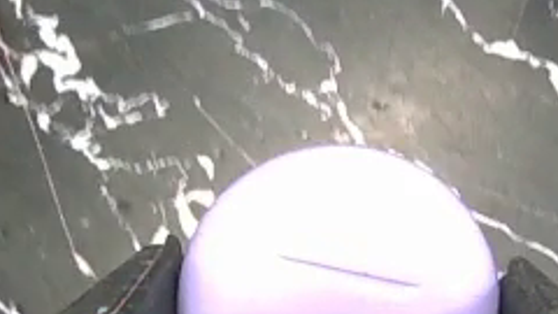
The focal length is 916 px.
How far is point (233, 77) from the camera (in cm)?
24.0
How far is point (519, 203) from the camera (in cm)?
23.9
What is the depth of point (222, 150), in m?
0.236
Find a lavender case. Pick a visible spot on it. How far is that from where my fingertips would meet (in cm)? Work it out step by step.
Where the fingertips would meet: pixel (338, 280), depth: about 14.9 cm
Lavender case: pixel (337, 275), depth: about 12.9 cm
Ahead = object depth - fingertip depth = 12.9 - 14.9 = -2.0 cm
Right of the fingertips: about 0.0 cm
Down from the fingertips: about -0.3 cm
Total distance = sqrt(ahead^2 + right^2 + down^2) = sqrt((-2.0)^2 + 0.0^2 + (-0.3)^2) = 2.0 cm
